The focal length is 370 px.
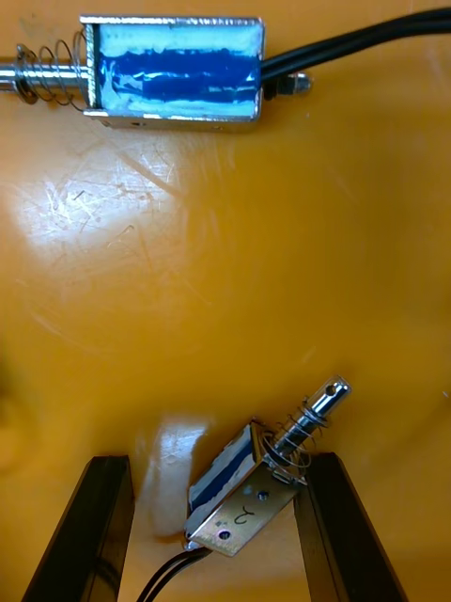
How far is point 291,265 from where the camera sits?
0.083 meters

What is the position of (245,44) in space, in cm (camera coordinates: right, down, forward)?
(0.5, -4.0, 6.0)

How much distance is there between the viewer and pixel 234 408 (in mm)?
95

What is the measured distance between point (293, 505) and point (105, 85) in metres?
0.111

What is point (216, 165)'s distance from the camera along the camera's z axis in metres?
0.078

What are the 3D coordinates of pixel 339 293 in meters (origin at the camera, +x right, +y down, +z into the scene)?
(0.028, 0.000, 0.085)

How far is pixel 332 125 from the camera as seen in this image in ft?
0.244

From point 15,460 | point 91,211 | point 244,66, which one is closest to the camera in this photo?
point 244,66

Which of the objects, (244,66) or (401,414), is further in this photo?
(401,414)

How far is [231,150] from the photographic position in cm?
7.7

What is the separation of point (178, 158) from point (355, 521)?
8.4cm

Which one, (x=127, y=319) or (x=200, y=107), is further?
(x=127, y=319)

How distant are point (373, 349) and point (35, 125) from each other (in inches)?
3.57

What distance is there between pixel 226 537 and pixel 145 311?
58 millimetres

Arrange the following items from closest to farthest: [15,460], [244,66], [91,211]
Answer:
[244,66] < [91,211] < [15,460]

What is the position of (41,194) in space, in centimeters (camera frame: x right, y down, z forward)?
(-3.8, -2.1, 8.0)

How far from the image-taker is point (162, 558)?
0.371 ft

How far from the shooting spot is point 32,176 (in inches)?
3.13

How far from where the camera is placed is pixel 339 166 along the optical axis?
0.251 ft

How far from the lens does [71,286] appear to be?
87 millimetres

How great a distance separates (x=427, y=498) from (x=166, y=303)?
0.091 meters

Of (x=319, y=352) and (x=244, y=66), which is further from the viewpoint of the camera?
(x=319, y=352)
